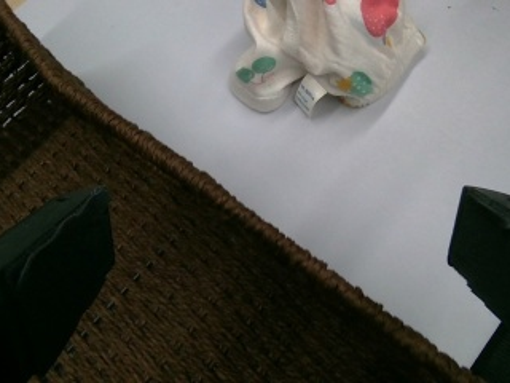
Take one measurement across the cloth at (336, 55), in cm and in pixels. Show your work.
True size ≈ 13.2 cm
Edges: (243, 55), (415, 55)
Size in the image = 415 - 243 = 172 px
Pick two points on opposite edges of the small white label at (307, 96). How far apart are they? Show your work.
True size ≈ 2.1 cm
Edges: (300, 107), (316, 83)
Size in the image = √((316 - 300)² + (107 - 83)²) = 29 px
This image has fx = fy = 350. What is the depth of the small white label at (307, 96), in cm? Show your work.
Depth = focal length · true size / size in the image = 350 · 2.1 / 29 = 25.3 cm
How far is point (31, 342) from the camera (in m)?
0.061
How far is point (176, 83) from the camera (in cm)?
29.4
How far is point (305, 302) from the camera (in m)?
0.218
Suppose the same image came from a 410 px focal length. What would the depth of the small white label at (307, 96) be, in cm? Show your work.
Depth = focal length · true size / size in the image = 410 · 2.1 / 29 = 29.7 cm
